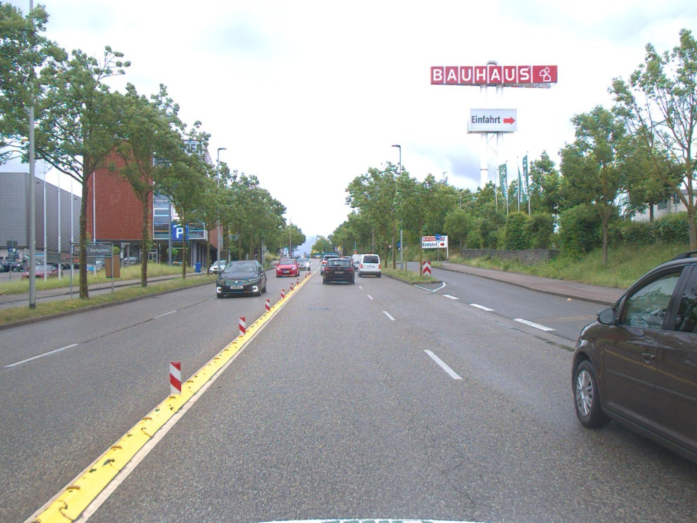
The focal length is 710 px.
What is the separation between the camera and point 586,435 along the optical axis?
6405 mm

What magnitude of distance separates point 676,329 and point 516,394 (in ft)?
9.95

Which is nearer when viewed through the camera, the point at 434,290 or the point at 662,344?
the point at 662,344

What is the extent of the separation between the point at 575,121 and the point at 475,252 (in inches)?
1528

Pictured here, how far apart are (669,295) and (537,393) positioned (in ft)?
10.4

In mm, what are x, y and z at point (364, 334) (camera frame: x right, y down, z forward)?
(332, 1448, 14620)

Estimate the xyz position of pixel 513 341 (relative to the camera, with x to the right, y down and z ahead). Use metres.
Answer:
(3.24, 1.48, 13.89)

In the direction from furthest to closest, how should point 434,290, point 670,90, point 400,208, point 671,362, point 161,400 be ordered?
point 400,208 > point 434,290 > point 670,90 > point 161,400 > point 671,362

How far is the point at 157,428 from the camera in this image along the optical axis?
6.35 meters

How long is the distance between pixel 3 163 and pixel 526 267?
3447 cm

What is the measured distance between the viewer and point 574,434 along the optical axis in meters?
6.40

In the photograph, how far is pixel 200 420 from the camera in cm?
674

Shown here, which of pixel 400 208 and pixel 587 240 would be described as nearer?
pixel 587 240

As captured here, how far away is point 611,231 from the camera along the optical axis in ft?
112

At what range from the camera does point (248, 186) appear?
63.7m

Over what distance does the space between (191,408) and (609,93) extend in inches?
908

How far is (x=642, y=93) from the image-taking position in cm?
2522

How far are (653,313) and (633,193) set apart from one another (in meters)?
30.1

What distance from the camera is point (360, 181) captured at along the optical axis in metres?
63.5

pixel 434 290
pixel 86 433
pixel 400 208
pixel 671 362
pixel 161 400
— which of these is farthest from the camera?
pixel 400 208

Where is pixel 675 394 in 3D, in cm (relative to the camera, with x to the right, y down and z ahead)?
(235, 90, 510)

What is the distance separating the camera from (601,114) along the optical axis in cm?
3550

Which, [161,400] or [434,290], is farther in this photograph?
[434,290]
